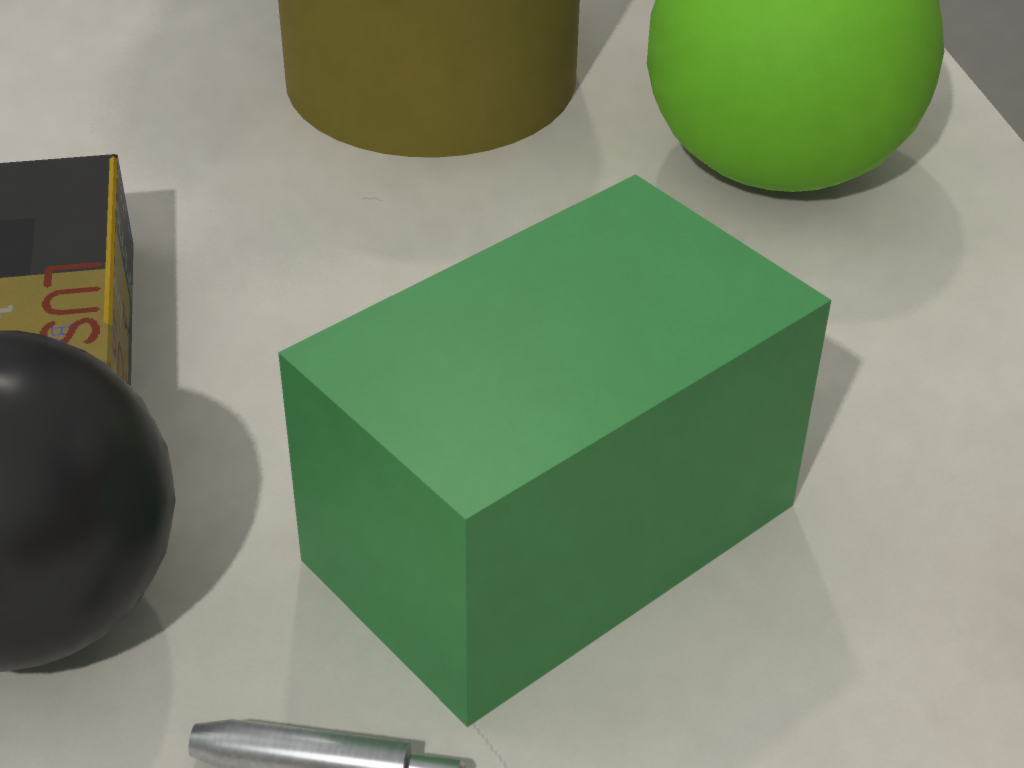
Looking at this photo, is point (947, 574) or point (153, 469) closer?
point (153, 469)

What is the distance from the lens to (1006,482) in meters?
0.373

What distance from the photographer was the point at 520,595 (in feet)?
1.005

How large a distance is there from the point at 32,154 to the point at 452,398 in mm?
218

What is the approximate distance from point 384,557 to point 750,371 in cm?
8.1

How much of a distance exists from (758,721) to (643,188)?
11.6 centimetres

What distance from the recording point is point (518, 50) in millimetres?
455

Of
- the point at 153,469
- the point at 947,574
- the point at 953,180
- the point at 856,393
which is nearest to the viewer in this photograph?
the point at 153,469

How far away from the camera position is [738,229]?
0.444 metres

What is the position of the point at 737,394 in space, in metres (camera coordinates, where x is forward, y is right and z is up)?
(0.321, 0.045, -0.002)

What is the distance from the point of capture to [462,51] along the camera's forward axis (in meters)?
0.446

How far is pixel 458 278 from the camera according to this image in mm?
330

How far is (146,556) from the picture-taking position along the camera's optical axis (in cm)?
31.0

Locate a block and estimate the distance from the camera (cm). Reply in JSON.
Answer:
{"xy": [549, 436], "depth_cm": 29.6}

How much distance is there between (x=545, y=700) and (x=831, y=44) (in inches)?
7.26

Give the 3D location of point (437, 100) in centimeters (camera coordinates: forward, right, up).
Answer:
(45.6, -2.1, 8.0)

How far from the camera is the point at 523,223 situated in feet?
1.460

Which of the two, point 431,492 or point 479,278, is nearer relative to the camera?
point 431,492
